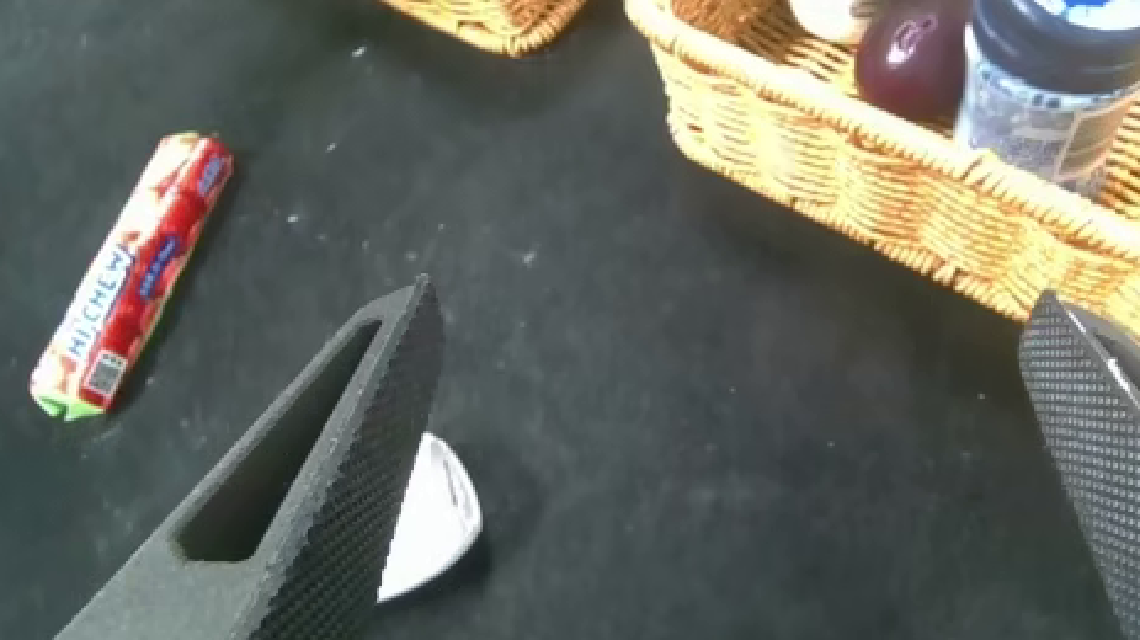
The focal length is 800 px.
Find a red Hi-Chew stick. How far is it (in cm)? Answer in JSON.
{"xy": [126, 286], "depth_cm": 32.9}
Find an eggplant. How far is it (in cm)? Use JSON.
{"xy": [909, 70], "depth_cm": 25.4}
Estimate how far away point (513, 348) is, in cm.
29.4
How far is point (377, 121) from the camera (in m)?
0.360
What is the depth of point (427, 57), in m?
0.369
